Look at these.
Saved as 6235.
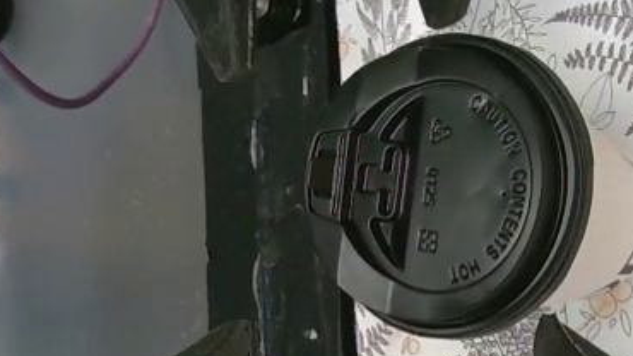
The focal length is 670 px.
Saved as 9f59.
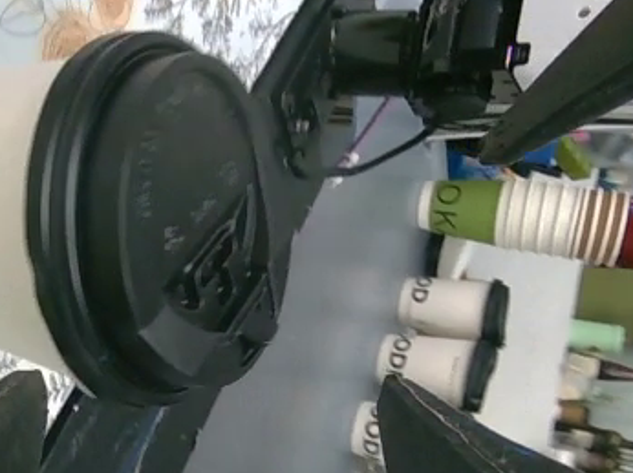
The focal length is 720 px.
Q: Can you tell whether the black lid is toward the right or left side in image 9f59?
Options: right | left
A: left
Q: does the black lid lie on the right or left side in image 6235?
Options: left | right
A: right
